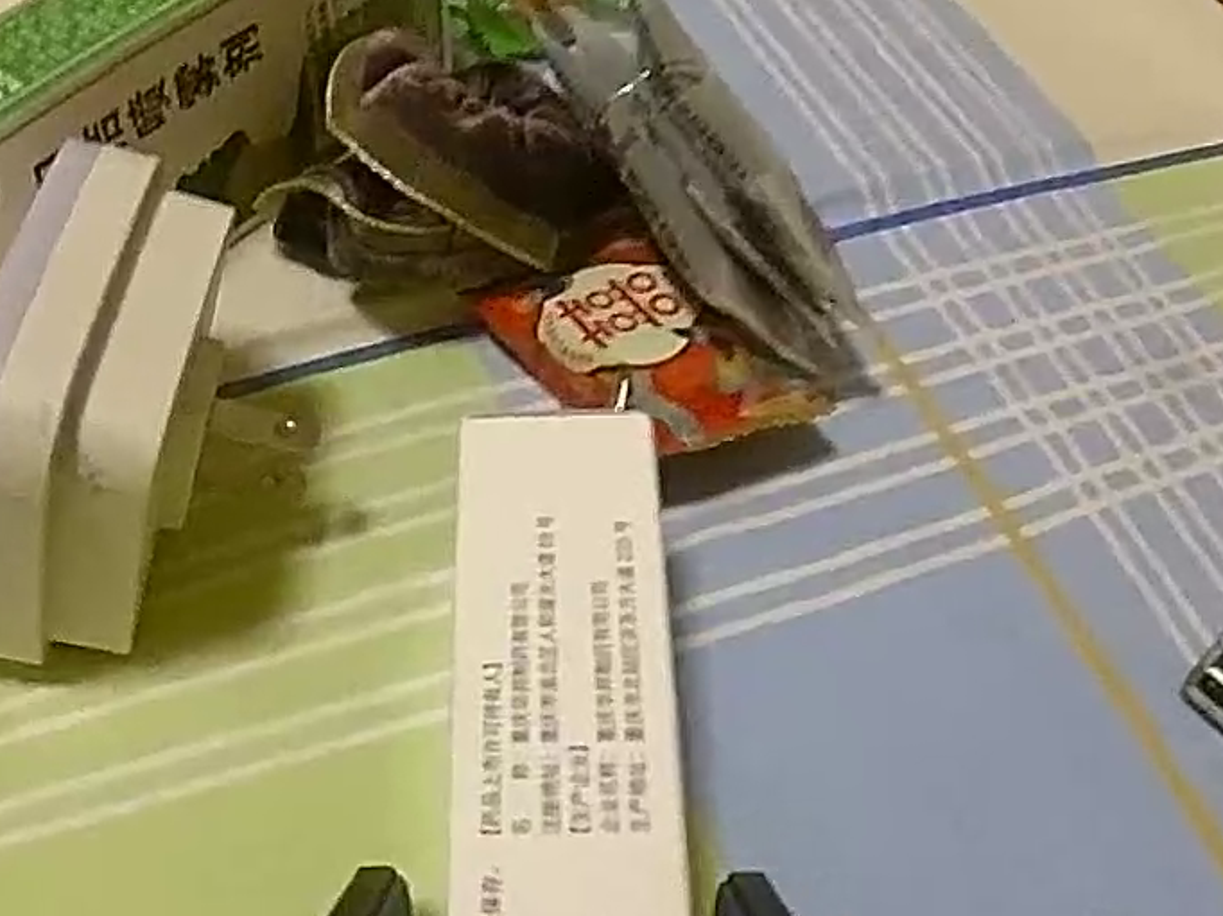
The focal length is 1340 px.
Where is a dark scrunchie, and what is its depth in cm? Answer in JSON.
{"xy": [458, 140], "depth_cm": 21.4}
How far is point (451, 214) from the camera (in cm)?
21.7
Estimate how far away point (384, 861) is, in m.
0.185
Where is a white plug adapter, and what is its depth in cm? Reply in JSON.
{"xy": [74, 407], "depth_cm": 16.1}
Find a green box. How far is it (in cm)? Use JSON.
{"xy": [173, 67], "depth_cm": 21.2}
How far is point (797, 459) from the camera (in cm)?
22.6
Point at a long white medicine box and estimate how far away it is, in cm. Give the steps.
Pixel: (571, 766)
Opposite edges: (449, 837), (687, 837)
Size in the image = 687 - 449 = 238 px
True size: about 2.6 cm
Distance = focal length * true size / size in the image = 1340 * 2.6 / 238 = 14.6 cm
